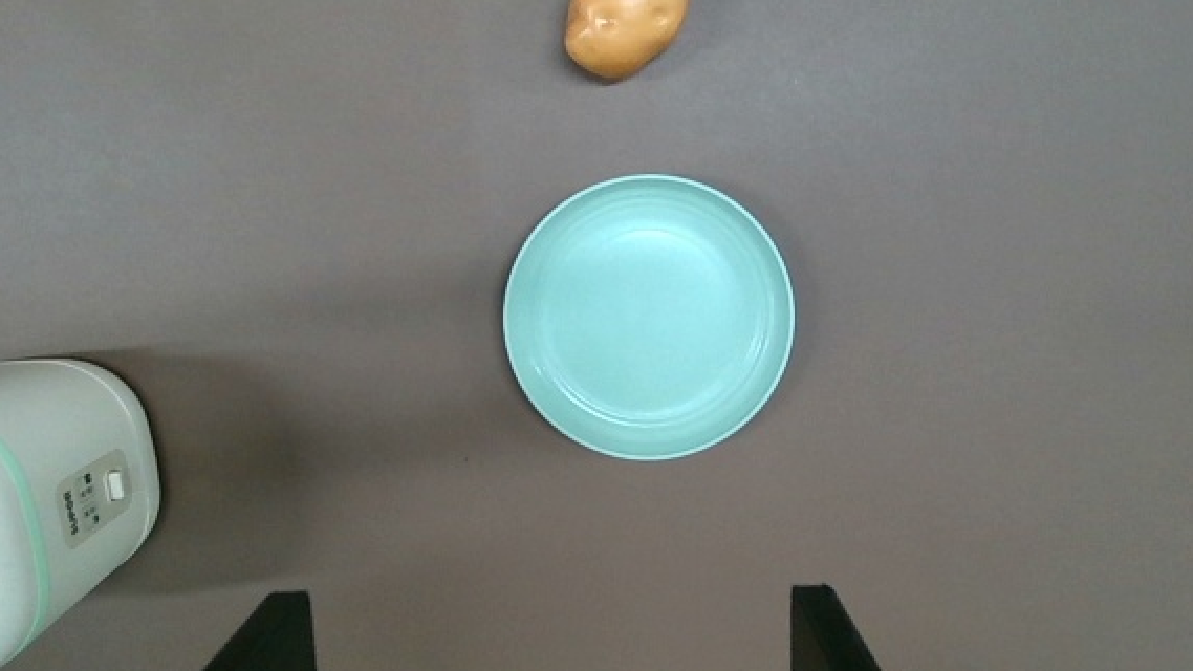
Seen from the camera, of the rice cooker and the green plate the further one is the green plate.
